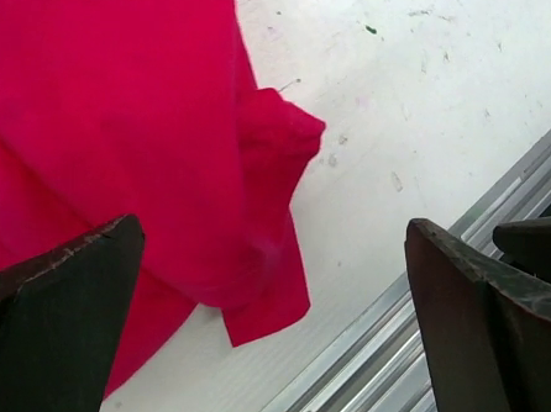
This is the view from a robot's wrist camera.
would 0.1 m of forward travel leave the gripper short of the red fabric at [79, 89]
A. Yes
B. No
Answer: B. No
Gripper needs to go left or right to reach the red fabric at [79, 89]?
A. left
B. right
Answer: A. left
